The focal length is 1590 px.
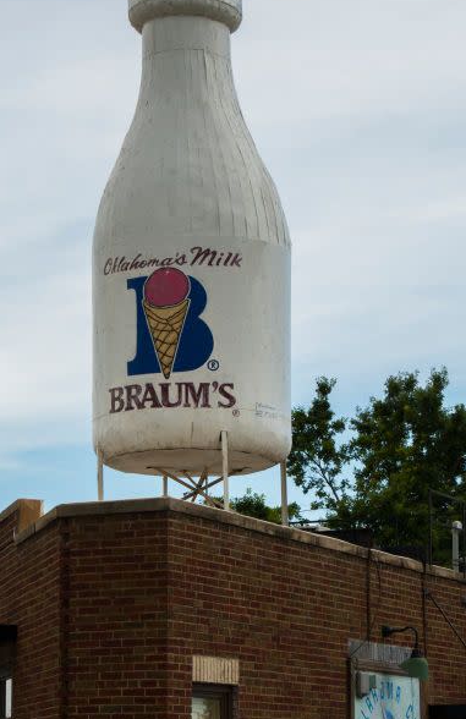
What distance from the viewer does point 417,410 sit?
4158cm

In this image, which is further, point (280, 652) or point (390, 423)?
point (390, 423)

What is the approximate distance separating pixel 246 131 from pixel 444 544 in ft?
70.5

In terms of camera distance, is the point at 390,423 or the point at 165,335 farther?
the point at 390,423

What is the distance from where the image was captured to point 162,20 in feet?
62.4

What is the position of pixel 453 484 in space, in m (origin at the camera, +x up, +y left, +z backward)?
(-3.22, -5.66, -40.68)

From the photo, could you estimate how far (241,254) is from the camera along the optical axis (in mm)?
17863

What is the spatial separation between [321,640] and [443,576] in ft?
12.8

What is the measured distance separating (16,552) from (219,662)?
294 centimetres

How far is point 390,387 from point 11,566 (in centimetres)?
2648

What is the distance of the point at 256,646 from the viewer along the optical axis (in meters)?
15.7

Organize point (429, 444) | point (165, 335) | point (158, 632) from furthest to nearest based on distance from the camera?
1. point (429, 444)
2. point (165, 335)
3. point (158, 632)

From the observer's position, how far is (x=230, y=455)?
1791 centimetres

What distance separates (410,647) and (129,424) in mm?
4574

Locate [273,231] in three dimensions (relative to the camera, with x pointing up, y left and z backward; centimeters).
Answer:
(146, -46, -1835)

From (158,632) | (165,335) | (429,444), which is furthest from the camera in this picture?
(429,444)

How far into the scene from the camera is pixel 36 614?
51.5ft

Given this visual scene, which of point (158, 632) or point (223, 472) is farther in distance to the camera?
point (223, 472)

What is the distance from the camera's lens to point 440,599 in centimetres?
2030

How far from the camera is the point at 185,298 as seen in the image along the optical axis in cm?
1756

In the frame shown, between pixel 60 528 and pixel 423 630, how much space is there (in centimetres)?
647

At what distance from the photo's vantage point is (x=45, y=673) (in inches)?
595

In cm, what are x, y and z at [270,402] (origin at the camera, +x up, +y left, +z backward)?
(-49, -43, -1798)
